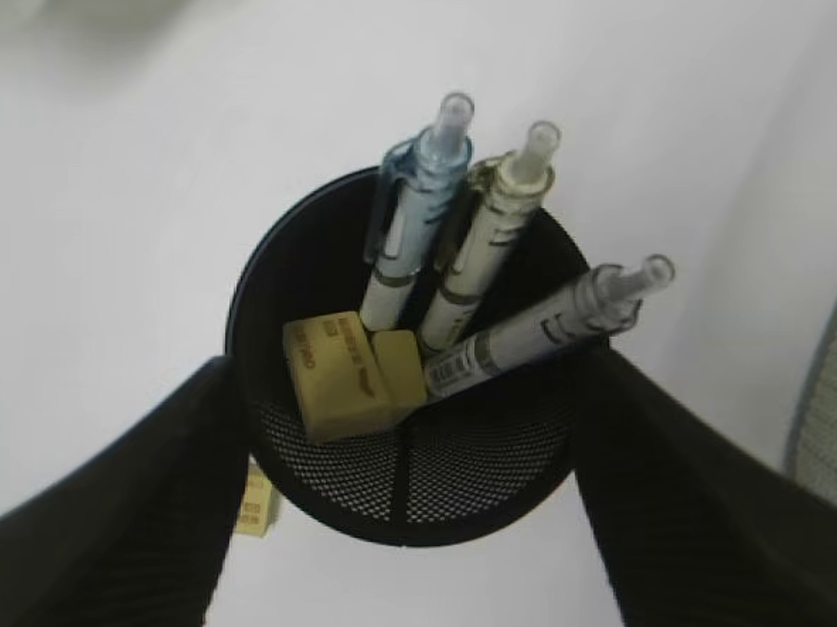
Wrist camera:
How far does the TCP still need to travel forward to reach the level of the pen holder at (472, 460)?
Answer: 3.9 centimeters.
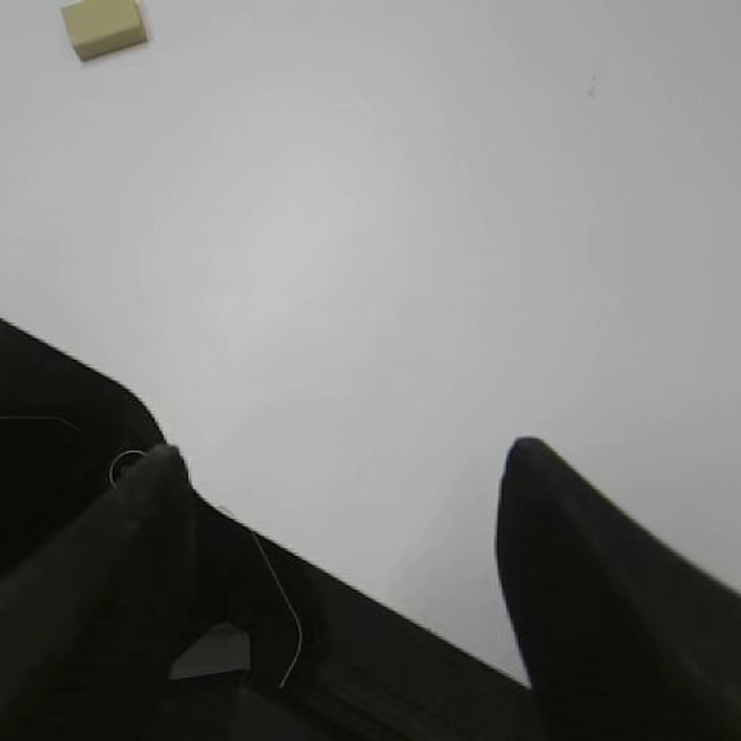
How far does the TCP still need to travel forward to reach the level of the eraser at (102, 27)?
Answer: 26.0 centimeters.
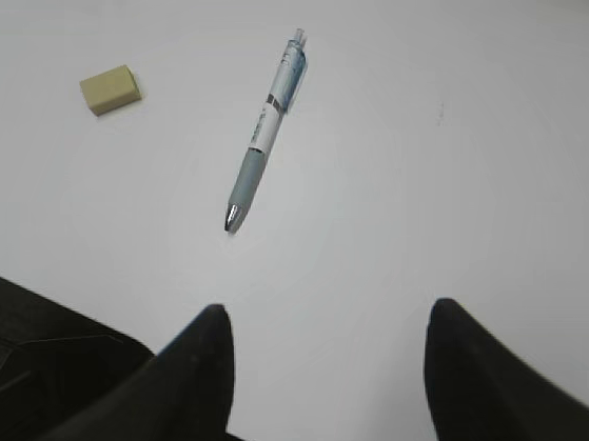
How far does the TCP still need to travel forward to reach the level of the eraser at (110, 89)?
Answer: 24.5 centimeters.
